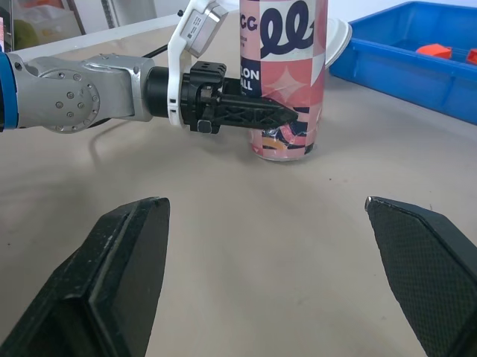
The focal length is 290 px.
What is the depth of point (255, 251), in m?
0.199
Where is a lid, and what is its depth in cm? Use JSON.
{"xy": [338, 31], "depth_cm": 35.2}
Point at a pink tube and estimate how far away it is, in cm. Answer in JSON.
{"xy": [282, 31], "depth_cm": 20.8}
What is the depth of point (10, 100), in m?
0.208
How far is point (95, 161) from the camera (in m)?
0.298
